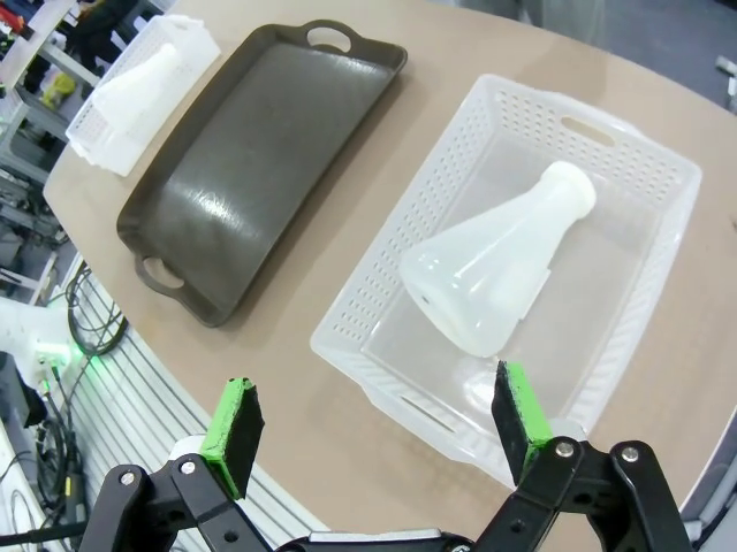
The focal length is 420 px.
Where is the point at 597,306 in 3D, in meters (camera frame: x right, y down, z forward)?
(0.199, 0.017, 0.328)

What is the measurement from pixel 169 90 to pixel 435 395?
59.6 cm

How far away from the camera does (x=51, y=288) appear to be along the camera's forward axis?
2057mm

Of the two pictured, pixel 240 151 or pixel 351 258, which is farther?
pixel 240 151

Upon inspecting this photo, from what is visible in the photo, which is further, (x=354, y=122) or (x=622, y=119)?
(x=354, y=122)

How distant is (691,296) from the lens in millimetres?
298

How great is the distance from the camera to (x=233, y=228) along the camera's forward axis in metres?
0.48

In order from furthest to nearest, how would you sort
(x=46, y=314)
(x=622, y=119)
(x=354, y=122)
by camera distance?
1. (x=46, y=314)
2. (x=354, y=122)
3. (x=622, y=119)

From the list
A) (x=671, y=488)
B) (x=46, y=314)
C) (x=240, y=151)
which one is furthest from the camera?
(x=46, y=314)

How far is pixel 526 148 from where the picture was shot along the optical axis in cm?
38.1

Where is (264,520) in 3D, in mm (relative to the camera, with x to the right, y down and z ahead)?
(-151, 334, 518)

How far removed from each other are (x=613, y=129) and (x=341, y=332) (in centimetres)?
28.9

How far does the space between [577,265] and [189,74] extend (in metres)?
0.63

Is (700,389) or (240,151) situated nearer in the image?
(700,389)

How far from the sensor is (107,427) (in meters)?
0.67

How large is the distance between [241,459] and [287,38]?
1.970 feet

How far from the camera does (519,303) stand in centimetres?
30.2

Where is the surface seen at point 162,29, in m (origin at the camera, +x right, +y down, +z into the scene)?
(-0.406, -0.505, 0.635)

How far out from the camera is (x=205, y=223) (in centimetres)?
49.4

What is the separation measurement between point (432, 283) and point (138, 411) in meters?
0.61

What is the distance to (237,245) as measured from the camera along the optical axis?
0.47 metres

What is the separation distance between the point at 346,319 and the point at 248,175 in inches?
10.02

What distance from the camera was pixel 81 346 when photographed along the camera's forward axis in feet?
2.35
